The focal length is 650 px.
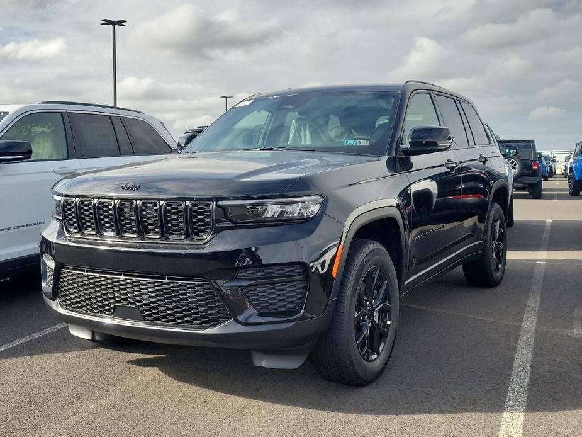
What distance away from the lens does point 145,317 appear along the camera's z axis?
3.35m

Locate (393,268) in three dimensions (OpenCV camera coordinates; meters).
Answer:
(0.63, 0.31, 4.00)

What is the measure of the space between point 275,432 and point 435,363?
1.44 m

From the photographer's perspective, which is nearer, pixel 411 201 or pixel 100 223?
pixel 100 223

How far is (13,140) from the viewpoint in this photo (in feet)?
19.1

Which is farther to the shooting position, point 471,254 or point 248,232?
point 471,254

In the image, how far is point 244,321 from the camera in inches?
126

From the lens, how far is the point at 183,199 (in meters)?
3.24

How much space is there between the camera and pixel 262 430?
324cm

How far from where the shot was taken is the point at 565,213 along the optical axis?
15195 millimetres

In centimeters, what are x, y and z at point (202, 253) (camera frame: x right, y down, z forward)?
(-43, 17, 316)

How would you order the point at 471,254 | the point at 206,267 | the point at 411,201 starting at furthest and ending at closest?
1. the point at 471,254
2. the point at 411,201
3. the point at 206,267

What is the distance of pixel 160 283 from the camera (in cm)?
327

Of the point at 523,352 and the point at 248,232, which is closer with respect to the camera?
the point at 248,232

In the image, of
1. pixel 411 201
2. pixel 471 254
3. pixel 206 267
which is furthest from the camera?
pixel 471 254

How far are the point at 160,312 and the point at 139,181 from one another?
2.28 feet

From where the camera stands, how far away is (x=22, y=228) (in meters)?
5.79

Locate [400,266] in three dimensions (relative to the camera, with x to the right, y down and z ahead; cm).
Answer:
(72, 32, 429)

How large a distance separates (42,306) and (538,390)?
169 inches

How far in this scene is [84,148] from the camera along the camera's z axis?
262 inches

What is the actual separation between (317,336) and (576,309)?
11.0 ft

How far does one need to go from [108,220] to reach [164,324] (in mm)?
634

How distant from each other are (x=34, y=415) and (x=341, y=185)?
2.04 meters
